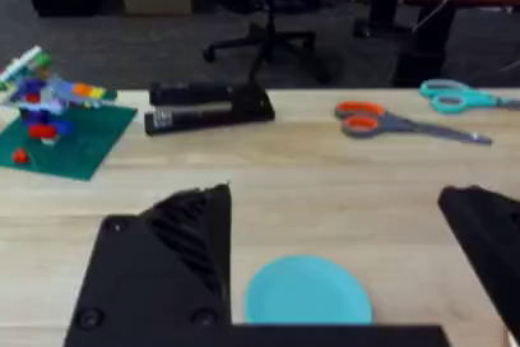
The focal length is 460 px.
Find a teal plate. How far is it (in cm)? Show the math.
Location: (310, 291)
Edge pixels: (246, 289), (365, 290)
Apparent span = sqrt((365 - 246)**2 + (290 - 289)**2) = 119 px
Real span ~ 11.2 cm
Depth = focal length * real span / apparent span = 460 * 11.2 / 119 = 43.3 cm
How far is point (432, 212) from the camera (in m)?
0.528
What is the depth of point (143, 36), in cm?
298.3
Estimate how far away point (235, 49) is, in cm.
282.4
